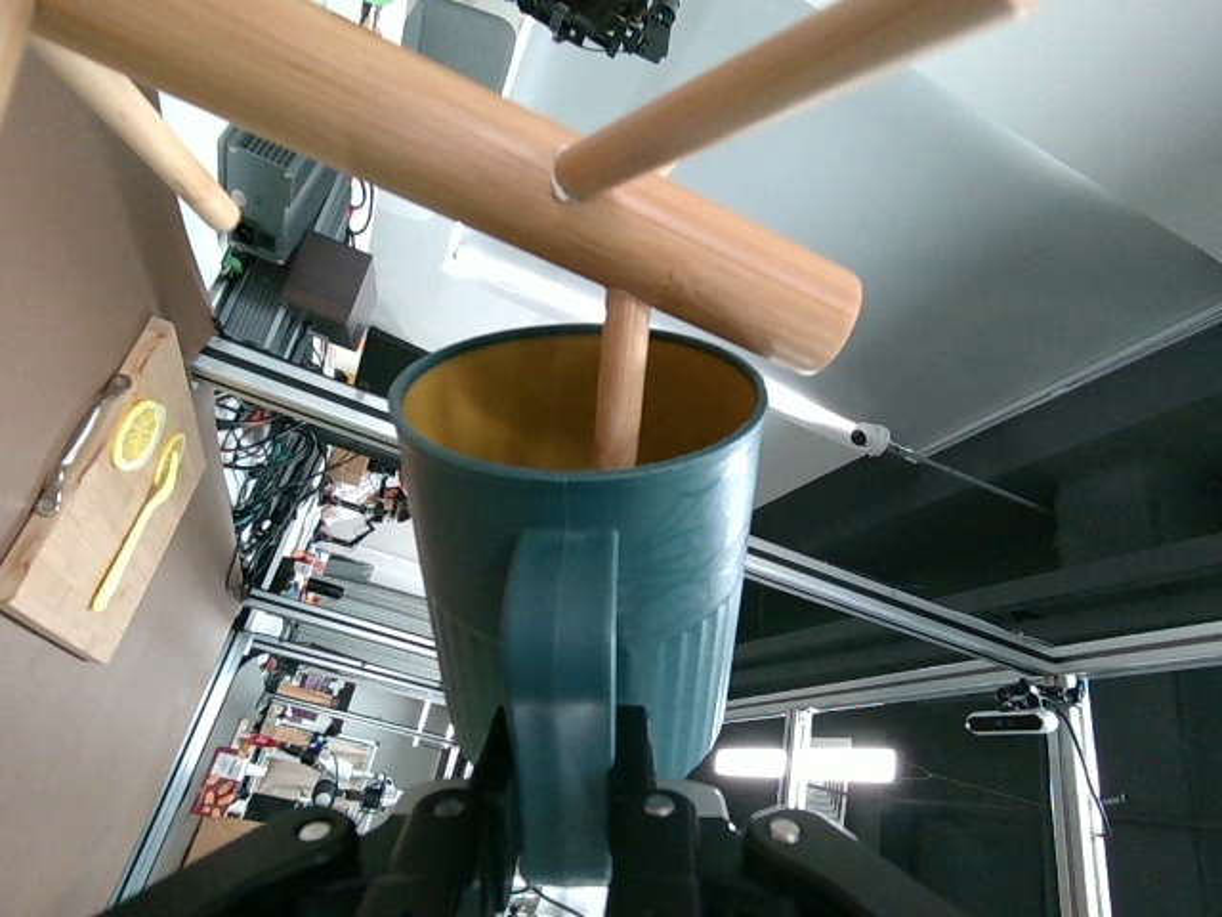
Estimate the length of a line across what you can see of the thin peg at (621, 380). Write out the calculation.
Actual size ~ 1.0 cm
Edges: (597, 378), (645, 382)
Size in the image = sqrt((645 - 597)**2 + (382 - 378)**2) = 48 px
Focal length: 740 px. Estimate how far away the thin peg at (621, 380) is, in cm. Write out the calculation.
Depth = focal length * actual size / size in the image = 740 * 1.0 / 48 = 15.4 cm
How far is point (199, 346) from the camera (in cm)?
69.5
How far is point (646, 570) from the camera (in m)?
0.133
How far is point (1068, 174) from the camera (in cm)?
231.6
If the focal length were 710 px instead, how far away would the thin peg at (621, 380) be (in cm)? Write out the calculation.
Depth = focal length * actual size / size in the image = 710 * 1.0 / 48 = 14.8 cm
